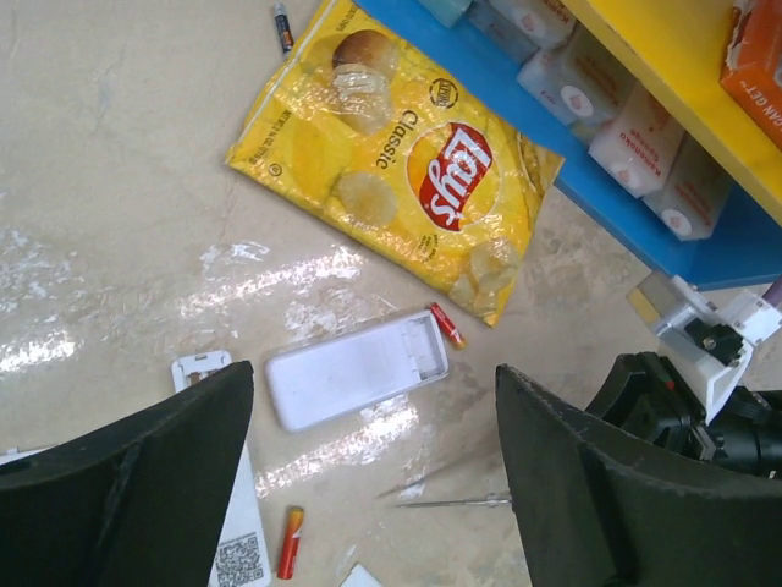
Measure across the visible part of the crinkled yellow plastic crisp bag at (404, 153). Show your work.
Actual span ≈ 23.2 cm
Endpoints: (276, 75), (530, 230)
Span in the image = √((530 - 276)² + (230 - 75)²) = 298 px
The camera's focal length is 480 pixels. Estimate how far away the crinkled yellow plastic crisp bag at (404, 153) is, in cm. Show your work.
Depth = focal length · actual span / span in the image = 480 · 23.2 / 298 = 37.4 cm
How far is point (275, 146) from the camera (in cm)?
33.2
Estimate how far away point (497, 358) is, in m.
0.40
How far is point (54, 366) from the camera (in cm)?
27.7
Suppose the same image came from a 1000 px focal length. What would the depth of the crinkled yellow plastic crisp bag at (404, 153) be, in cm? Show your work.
Depth = focal length · actual span / span in the image = 1000 · 23.2 / 298 = 77.9 cm
